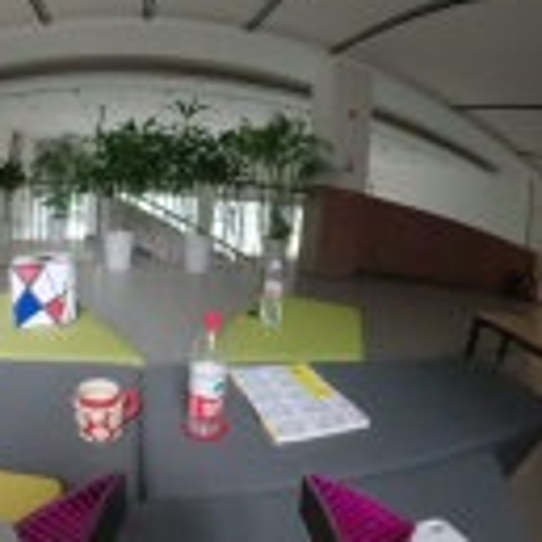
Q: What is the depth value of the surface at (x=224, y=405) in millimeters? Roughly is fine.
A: 749 millimeters.
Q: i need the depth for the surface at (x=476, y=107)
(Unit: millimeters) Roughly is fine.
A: Roughly 4388 millimeters.
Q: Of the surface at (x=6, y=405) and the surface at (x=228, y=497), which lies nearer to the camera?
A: Going with the surface at (x=228, y=497).
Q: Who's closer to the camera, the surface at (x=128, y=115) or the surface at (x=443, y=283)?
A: Pretty sure it's the surface at (x=443, y=283).
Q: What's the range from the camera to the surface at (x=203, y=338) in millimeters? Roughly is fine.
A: 598 millimeters, roughly.
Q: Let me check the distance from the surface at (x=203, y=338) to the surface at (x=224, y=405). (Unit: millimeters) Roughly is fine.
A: Best guess: 232 millimeters.
